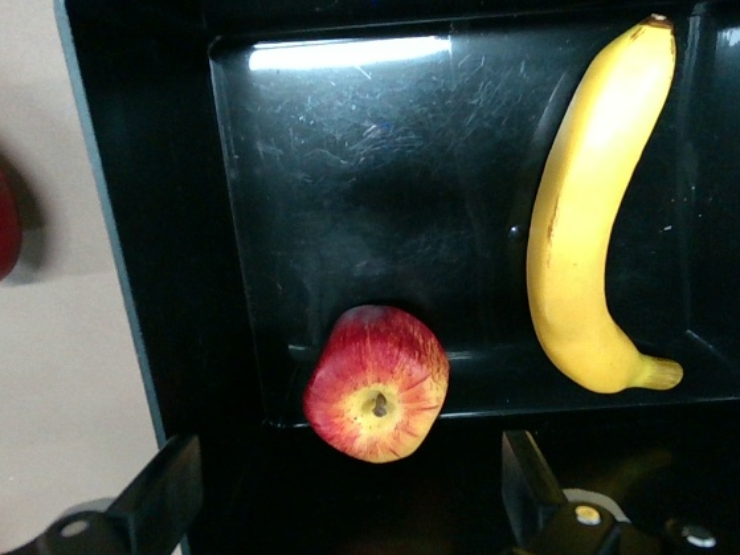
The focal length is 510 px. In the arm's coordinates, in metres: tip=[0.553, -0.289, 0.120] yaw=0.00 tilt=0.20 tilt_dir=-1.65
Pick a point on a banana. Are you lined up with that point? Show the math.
Banana: pixel (616, 105)
Going straight down, the gripper lands at: (365, 347)
Offset right in the picture: about 0.112 m
Offset up in the picture: about 0.102 m
Picture right, in the arm's axes = (cos(yaw), sin(yaw)) = (cos(0.00), sin(0.00)) = (1.000, 0.000)
Picture up, in the arm's axes = (-sin(yaw), cos(yaw)) = (0.000, 1.000)
Move = offset right * picture right + offset up * picture up = 0.112 * (1.000, 0.000) + 0.102 * (0.000, 1.000) = (0.112, 0.102) m
Goal = tip + move = (0.553, -0.289) + (0.112, 0.102) = (0.665, -0.187) m
Length of the move = sqrt(0.112^2 + 0.102^2) = 0.151 m
Lined up (within 0.02 m)? 0.151 >= 0.02, so no
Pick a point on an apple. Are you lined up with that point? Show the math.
Apple: pixel (375, 391)
Going straight down, the gripper lands at: (365, 347)
Offset right in the picture: about 0.003 m
Offset up in the picture: about -0.023 m
Picture right, in the arm's axes = (cos(yaw), sin(yaw)) = (cos(0.00), sin(0.00)) = (1.000, 0.000)
Picture up, in the arm's axes = (-sin(yaw), cos(yaw)) = (0.000, 1.000)
Move = offset right * picture right + offset up * picture up = 0.003 * (1.000, 0.000) + (-0.023) * (0.000, 1.000) = (0.003, -0.023) m
Goal = tip + move = (0.553, -0.289) + (0.003, -0.023) = (0.556, -0.312) m
Length of the move = sqrt(0.003^2 + (-0.023)^2) = 0.023 m
Lined up (within 0.02 m)? 0.023 >= 0.02, so no
